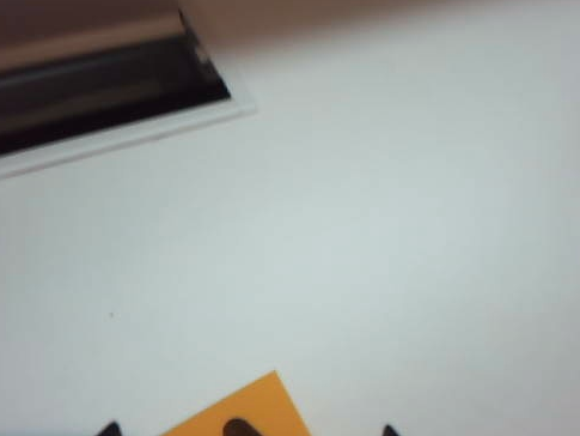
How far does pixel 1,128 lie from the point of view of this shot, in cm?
around 30.4 cm

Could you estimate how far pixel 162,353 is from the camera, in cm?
around 24.4 cm

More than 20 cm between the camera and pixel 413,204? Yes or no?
yes

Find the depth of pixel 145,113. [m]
around 0.321 m

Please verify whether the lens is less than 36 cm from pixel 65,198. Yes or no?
yes

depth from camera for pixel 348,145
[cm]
around 32.2 cm

